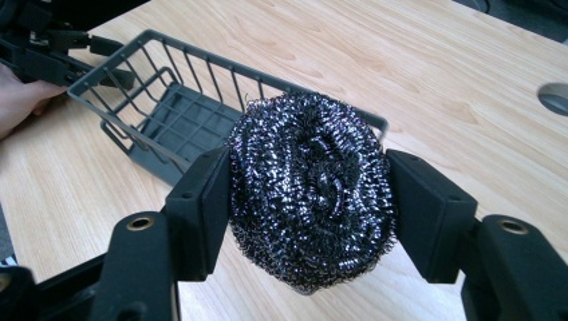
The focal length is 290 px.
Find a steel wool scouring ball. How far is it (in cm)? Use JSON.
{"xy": [314, 217], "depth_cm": 8.4}
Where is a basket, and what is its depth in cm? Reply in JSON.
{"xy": [168, 92], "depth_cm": 31.1}
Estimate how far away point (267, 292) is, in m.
0.232
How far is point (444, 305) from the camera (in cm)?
21.5
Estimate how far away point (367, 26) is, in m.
0.399
